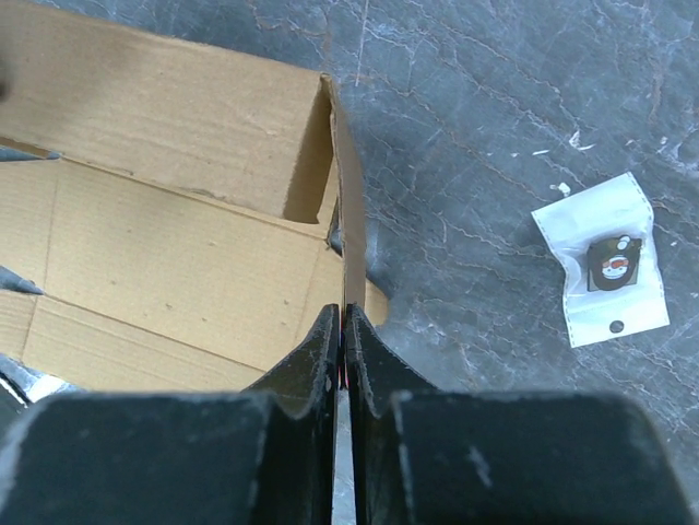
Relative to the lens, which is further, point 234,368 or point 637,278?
point 234,368

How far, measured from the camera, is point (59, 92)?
0.499 feet

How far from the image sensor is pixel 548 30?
0.686 ft

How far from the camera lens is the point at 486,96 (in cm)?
21.9

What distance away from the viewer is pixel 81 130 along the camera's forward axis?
152 millimetres

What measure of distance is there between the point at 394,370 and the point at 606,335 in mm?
196

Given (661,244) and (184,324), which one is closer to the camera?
(661,244)

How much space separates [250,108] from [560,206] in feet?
0.54

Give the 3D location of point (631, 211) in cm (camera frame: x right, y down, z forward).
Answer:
(14.2, -2.6, 21.1)

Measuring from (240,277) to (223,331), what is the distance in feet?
0.12

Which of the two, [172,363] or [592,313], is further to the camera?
[172,363]

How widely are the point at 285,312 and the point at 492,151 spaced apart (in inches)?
5.63

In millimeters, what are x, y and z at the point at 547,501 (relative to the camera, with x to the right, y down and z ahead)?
(14, 16, 29)

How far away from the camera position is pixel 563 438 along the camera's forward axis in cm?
3.2

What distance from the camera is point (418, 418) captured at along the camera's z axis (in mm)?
36

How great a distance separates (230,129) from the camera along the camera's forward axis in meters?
0.14

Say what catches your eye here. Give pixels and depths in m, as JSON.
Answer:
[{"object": "white packet", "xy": [603, 260], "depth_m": 0.215}]

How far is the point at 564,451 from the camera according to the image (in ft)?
0.10
